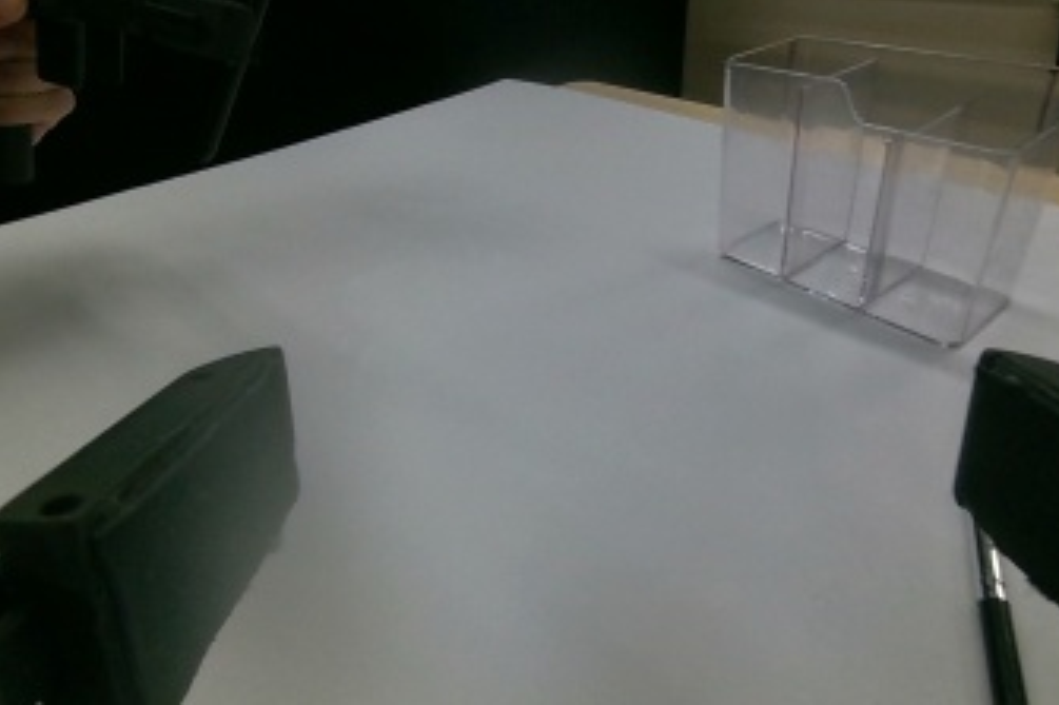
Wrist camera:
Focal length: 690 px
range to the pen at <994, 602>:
184 mm.
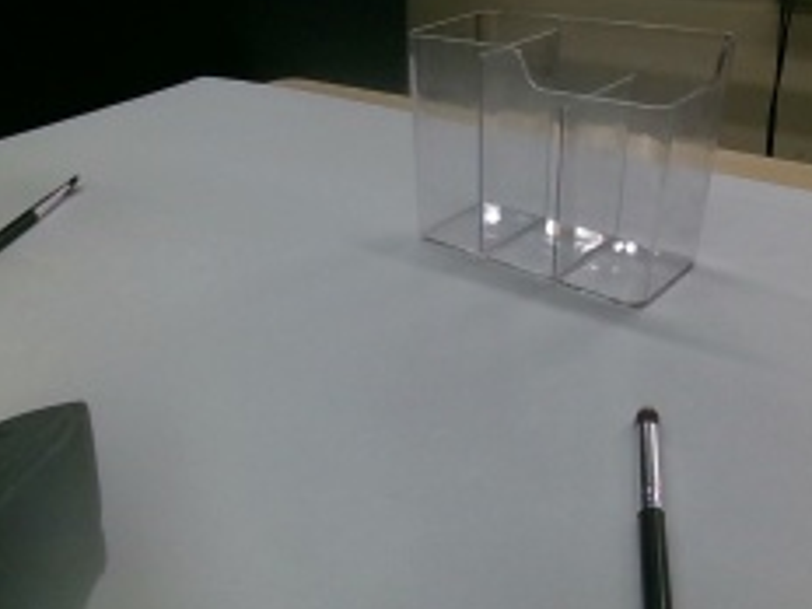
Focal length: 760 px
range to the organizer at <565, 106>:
299 mm.
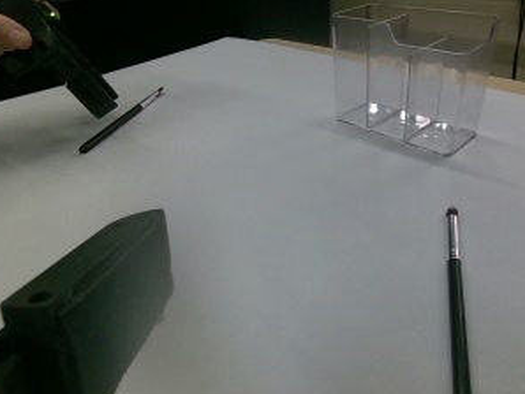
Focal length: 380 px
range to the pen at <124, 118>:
413 mm.
